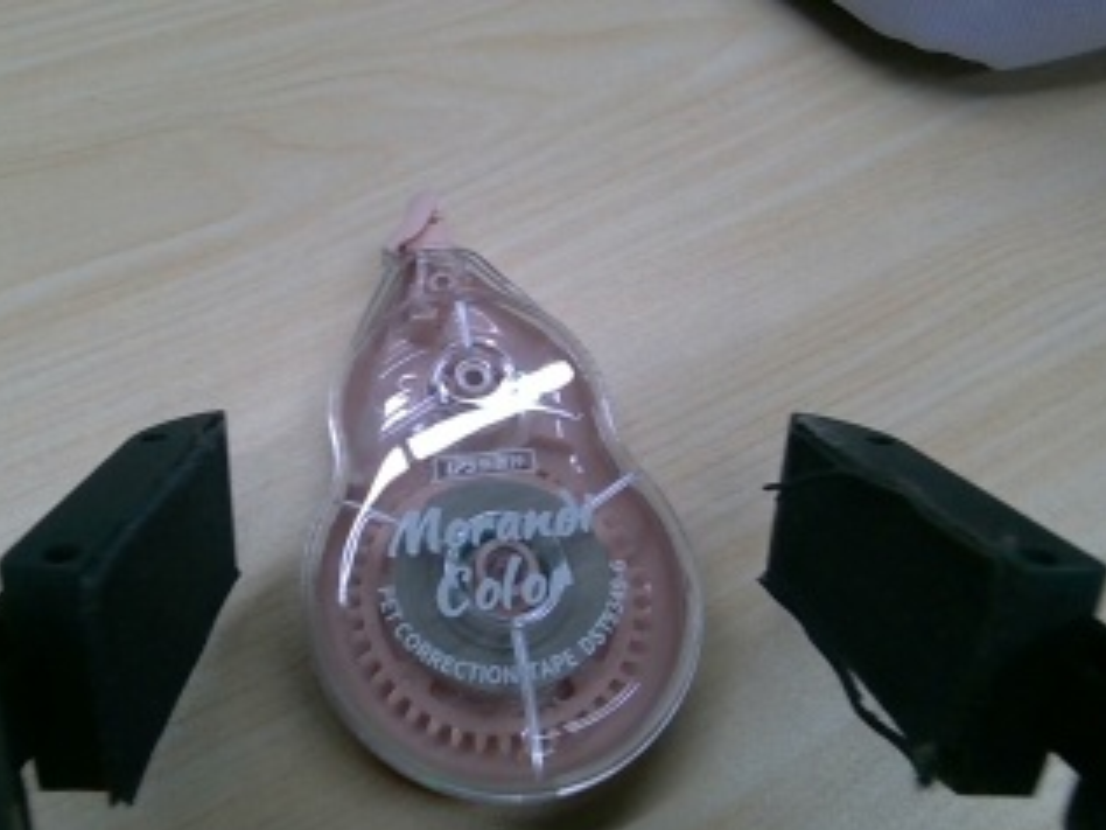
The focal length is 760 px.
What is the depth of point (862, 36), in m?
0.180
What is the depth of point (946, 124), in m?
0.165
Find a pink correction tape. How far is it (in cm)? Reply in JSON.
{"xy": [505, 611], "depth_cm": 9.6}
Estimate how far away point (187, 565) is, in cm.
7.9
